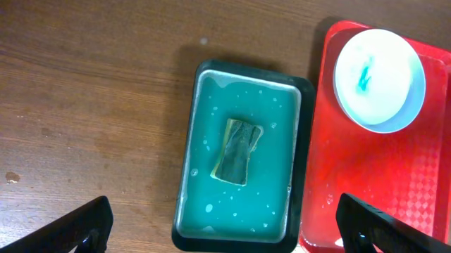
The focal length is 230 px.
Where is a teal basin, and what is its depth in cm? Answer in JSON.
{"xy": [304, 141], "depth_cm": 37.0}
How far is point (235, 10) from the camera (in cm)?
38.0
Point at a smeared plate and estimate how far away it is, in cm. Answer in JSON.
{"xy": [380, 79], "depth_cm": 42.7}
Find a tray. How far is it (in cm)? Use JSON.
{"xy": [366, 176], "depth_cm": 40.9}
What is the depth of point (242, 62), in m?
0.378
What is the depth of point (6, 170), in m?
0.302
